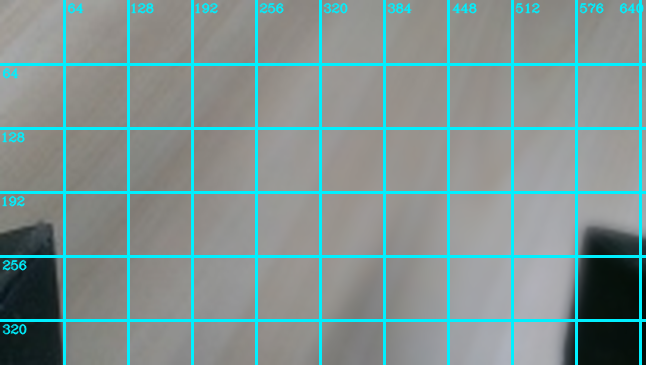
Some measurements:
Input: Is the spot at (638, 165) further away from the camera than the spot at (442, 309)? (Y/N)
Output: Y
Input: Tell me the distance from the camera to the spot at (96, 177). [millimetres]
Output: 152
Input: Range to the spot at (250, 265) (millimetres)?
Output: 149
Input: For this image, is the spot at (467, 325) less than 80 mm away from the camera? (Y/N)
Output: N
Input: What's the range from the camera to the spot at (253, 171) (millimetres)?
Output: 162
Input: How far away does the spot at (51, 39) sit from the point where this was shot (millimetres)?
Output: 168
